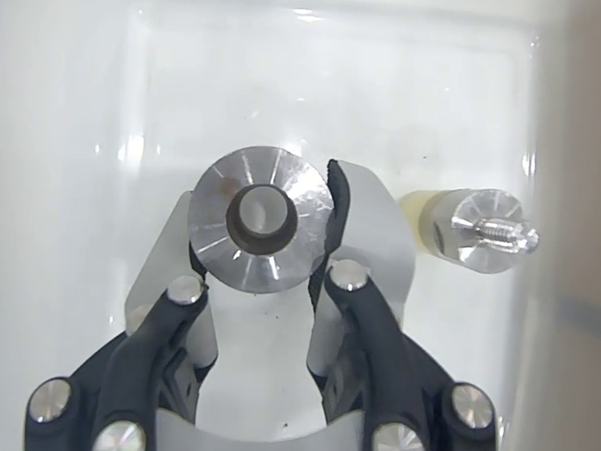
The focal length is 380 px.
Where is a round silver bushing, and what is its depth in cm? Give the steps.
Position in the image: (262, 205)
Opposite edges: (245, 291), (271, 147)
Size in pixels = sqrt((271 - 245)^2 + (291 - 147)^2) = 146 px
Physical size ≈ 3.9 cm
Depth = focal length * physical size / size in pixels = 380 * 3.9 / 146 = 10.2 cm
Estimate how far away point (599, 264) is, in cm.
12.6
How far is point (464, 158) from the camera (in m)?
0.15
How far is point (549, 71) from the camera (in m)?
0.15
